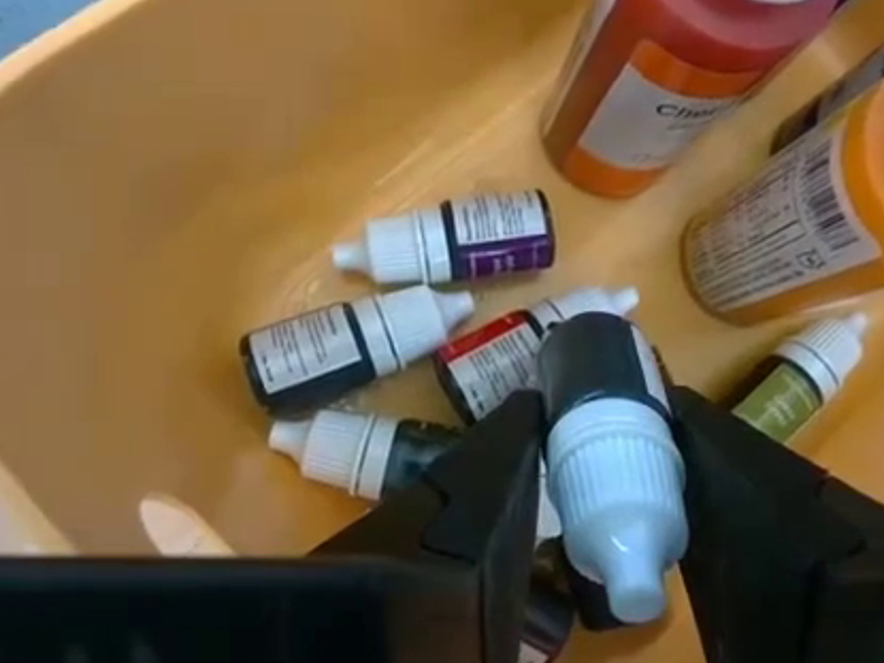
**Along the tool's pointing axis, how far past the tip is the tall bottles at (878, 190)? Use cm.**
0.5 centimetres.

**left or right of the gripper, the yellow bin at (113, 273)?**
Left.

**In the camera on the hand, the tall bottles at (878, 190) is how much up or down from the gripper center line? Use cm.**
3.6 centimetres up.

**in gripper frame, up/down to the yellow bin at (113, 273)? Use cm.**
2.2 centimetres up.

